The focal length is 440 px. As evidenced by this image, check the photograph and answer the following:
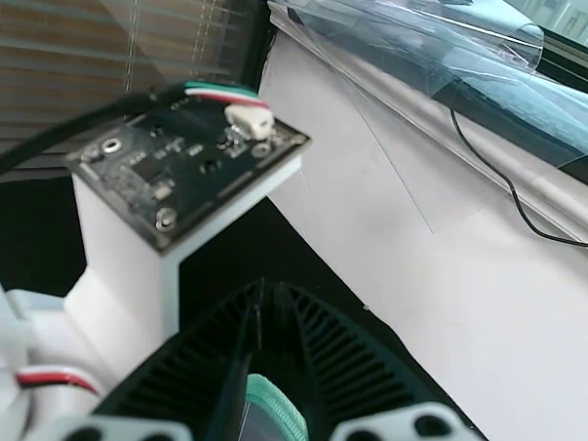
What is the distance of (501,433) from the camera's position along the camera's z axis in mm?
485

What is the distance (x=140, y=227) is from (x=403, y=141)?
46.7cm

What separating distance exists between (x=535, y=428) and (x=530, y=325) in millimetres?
108

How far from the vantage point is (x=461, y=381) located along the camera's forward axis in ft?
1.70

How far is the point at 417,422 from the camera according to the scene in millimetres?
80

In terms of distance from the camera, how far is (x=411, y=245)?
54.4cm

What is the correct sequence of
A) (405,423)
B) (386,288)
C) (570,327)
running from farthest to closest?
(386,288)
(570,327)
(405,423)

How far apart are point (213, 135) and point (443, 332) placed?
1.551ft

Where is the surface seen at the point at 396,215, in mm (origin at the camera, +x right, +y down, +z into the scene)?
(129, -7, 557)

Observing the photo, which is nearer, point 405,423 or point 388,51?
point 405,423

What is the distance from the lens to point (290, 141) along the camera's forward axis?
0.13 metres

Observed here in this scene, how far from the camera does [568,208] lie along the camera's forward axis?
0.40 m

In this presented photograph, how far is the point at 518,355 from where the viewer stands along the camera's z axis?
0.46 m

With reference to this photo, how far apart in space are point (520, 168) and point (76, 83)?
1.687 ft

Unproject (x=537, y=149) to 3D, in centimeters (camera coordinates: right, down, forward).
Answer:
(23.0, -6.7, 42.1)

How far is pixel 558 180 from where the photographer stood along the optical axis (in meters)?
0.41

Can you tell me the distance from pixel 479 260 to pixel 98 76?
0.51 metres

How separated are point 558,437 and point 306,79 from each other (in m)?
0.52

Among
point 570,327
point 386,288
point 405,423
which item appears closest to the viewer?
point 405,423

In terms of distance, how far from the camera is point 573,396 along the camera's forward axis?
1.389ft

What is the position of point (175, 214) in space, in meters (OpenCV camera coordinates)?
(-0.030, -0.002, 0.111)

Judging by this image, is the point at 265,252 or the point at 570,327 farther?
the point at 265,252
